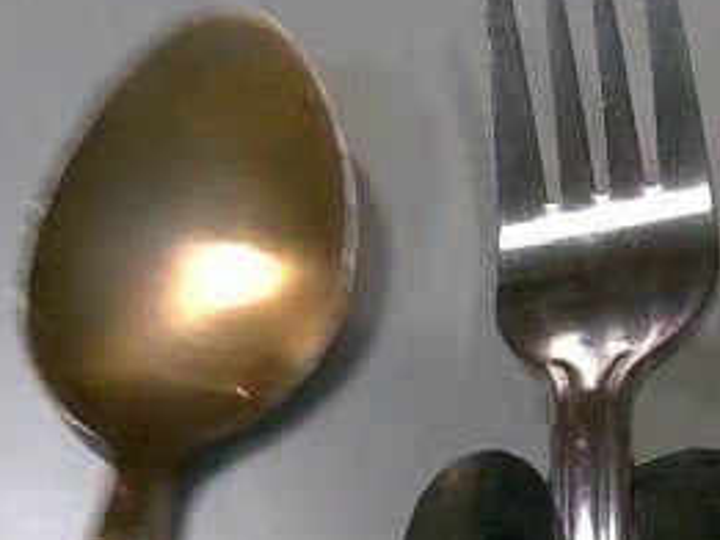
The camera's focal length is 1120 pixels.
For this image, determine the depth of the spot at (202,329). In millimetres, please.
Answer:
Its depth is about 122 millimetres.
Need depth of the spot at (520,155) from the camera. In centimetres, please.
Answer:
It's about 12.2 centimetres away.
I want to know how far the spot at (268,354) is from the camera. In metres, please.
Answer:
It's roughly 0.123 metres from the lens.
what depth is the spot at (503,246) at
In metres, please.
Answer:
Somewhere near 0.116 metres.
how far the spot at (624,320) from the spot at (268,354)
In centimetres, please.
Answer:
They're about 3.9 centimetres apart.
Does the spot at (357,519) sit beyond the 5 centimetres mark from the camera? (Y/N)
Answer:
Y
